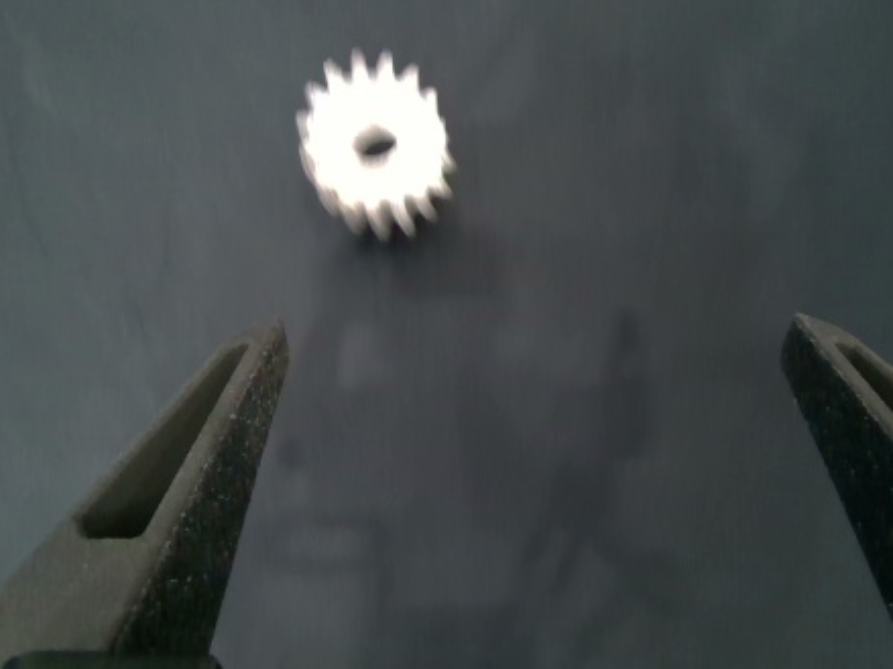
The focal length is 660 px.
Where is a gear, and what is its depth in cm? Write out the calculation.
Location: (377, 161)
Opposite edges: (352, 63), (394, 222)
Apparent size = √((394 - 352)² + (222 - 63)²) = 164 px
True size ≈ 5.1 cm
Distance = focal length × true size / apparent size = 660 × 5.1 / 164 = 20.5 cm
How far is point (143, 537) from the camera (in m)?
0.08
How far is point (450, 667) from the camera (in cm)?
25.4
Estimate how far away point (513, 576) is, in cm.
25.0
